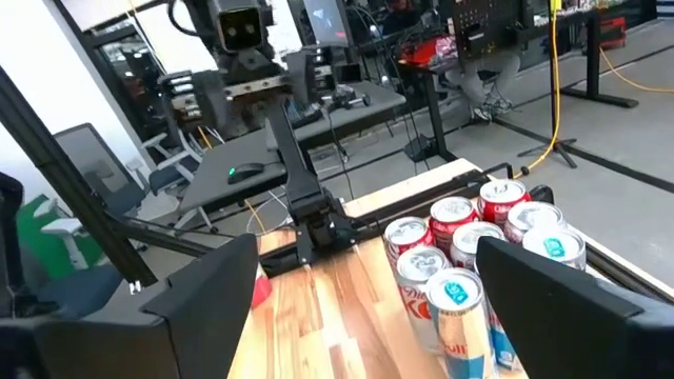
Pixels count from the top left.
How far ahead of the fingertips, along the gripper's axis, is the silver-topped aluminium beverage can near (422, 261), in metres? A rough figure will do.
0.23 m
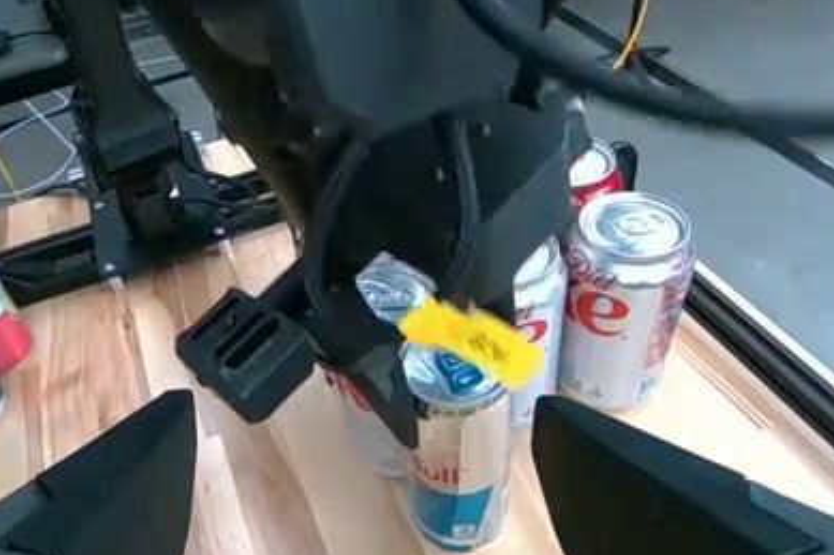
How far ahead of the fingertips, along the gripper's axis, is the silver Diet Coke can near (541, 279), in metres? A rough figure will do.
0.23 m
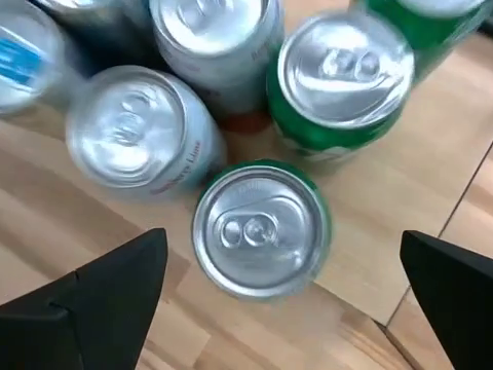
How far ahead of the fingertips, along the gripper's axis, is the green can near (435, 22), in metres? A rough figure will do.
0.06 m
